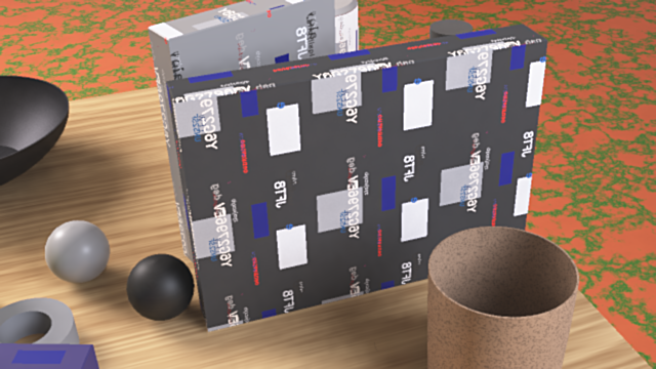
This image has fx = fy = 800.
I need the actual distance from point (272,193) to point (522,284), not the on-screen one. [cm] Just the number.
15.5
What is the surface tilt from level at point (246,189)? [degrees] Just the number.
90
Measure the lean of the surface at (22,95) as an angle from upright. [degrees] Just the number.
35
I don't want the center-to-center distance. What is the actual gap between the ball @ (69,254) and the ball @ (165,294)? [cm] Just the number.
3.3
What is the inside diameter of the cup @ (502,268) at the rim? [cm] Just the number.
7.5
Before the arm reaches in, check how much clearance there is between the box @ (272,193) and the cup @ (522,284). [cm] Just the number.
6.0
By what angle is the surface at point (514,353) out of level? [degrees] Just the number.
89
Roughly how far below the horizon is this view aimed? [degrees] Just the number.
32
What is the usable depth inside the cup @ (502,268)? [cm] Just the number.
7.9
